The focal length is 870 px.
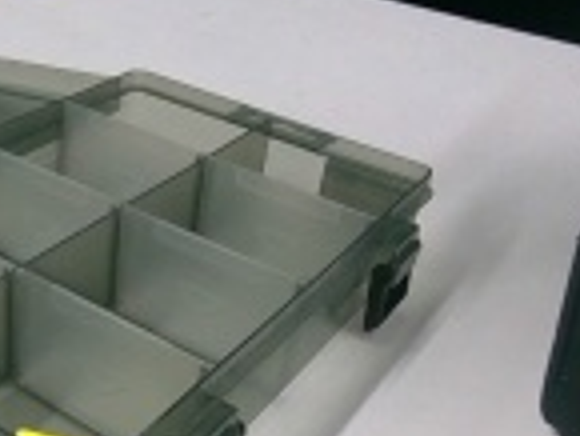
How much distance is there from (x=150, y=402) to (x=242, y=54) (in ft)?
1.086

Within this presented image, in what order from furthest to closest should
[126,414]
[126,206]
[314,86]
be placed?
[314,86], [126,206], [126,414]

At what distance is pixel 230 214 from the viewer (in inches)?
11.96

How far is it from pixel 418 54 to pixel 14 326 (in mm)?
388

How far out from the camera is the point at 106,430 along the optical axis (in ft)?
0.764

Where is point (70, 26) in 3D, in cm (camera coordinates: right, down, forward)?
(-13.4, -11.7, 52.3)

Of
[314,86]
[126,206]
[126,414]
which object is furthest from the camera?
[314,86]

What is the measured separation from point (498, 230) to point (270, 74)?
17.2 cm

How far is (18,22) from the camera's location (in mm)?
515

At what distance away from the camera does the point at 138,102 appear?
0.355 m

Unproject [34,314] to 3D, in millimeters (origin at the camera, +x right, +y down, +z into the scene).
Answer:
(-69, 26, 227)

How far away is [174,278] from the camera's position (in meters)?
0.264

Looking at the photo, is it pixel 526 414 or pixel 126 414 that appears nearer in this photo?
pixel 126 414

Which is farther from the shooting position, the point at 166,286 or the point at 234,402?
the point at 166,286

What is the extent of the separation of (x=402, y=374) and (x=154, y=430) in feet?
0.405

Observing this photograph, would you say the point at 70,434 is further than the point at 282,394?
No

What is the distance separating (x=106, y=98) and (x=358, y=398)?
15.8 cm

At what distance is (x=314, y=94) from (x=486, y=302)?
18.6 centimetres

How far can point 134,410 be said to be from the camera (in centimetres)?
22.5

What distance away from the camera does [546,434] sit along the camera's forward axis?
0.276m

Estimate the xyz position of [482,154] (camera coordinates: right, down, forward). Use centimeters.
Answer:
(8.9, -3.0, 45.3)

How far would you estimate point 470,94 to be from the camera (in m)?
0.518

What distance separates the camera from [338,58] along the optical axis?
0.538 metres
